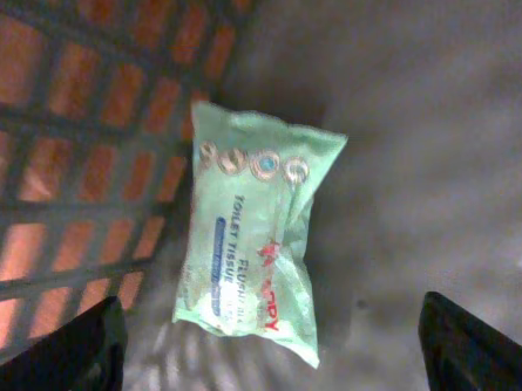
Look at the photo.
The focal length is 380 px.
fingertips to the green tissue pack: 0.075 m.
